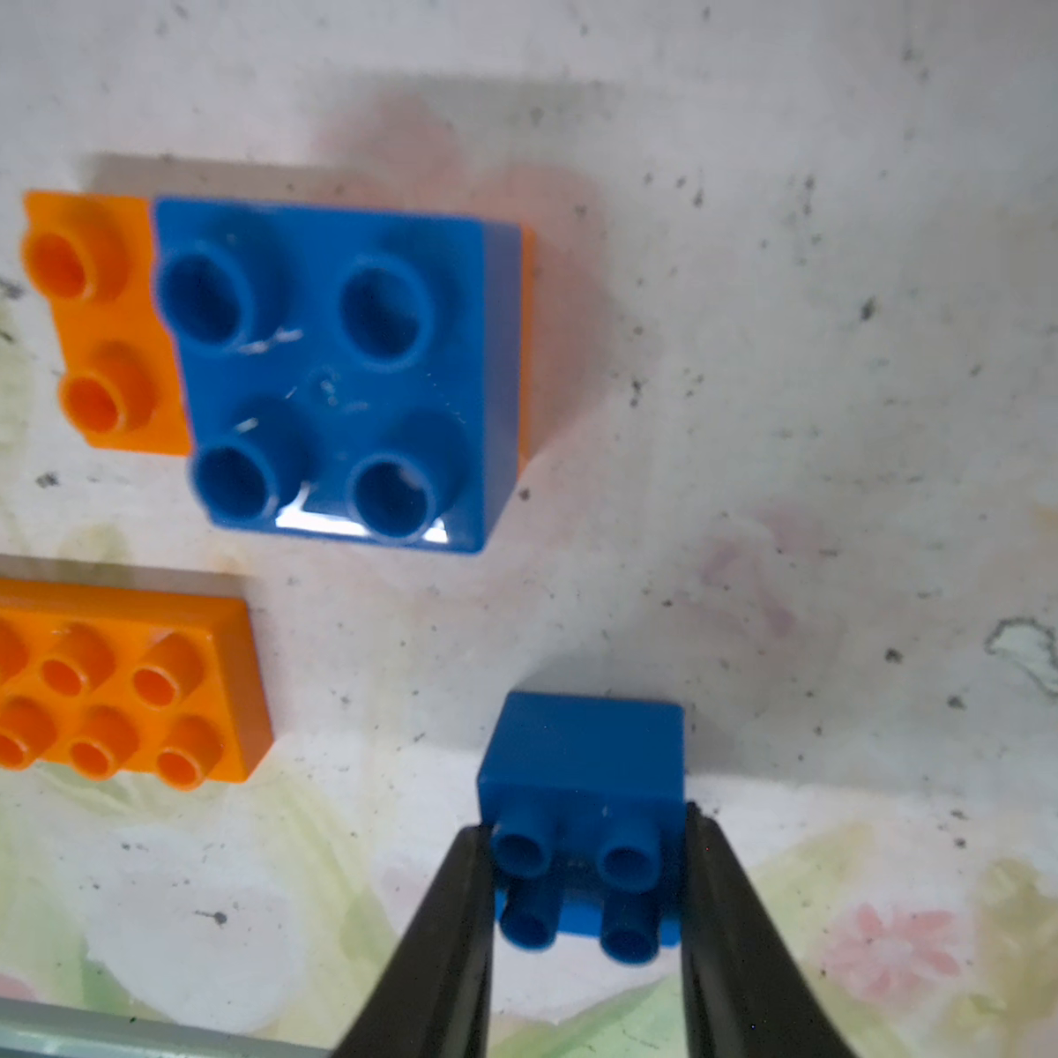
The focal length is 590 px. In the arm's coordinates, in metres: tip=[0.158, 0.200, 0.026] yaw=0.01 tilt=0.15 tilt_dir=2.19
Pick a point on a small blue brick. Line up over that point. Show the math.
Small blue brick: pixel (583, 805)
Going straight down, the gripper lands at: (581, 856)
Offset right in the image ≈ 0.001 m
Offset up in the image ≈ 0.014 m
Image right, in the arm's axes = (cos(yaw), sin(yaw)) = (cos(0.01), sin(0.01)) = (1.000, 0.010)
Image up, in the arm's axes = (-sin(yaw), cos(yaw)) = (-0.010, 1.000)
Move = offset right × image right + offset up × image up = 0.001 × (1.000, 0.010) + 0.014 × (-0.010, 1.000) = (0.001, 0.014) m
New position = tip + move = (0.158, 0.200) + (0.001, 0.014) = (0.159, 0.214) m
Length of the move = √(0.001² + 0.014²) = 0.014 m
Already lined up (within 0.02 m)? 0.014 < 0.02, so yes
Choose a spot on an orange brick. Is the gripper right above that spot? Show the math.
Orange brick: pixel (93, 320)
Going straight down, the gripper lands at: (581, 856)
Offset right in the image ≈ -0.065 m
Offset up in the image ≈ 0.077 m
Image right, in the arm's axes = (cos(yaw), sin(yaw)) = (cos(0.01), sin(0.01)) = (1.000, 0.010)
Image up, in the arm's axes = (-sin(yaw), cos(yaw)) = (-0.010, 1.000)
Move = offset right × image right + offset up × image up = -0.065 × (1.000, 0.010) + 0.077 × (-0.010, 1.000) = (-0.066, 0.076) m
New position = tip + move = (0.158, 0.200) + (-0.066, 0.076) = (0.092, 0.276) m
Length of the move = √((-0.066)² + 0.076²) = 0.101 m
Lined up (within 0.02 m)? 0.101 ≥ 0.02, so no
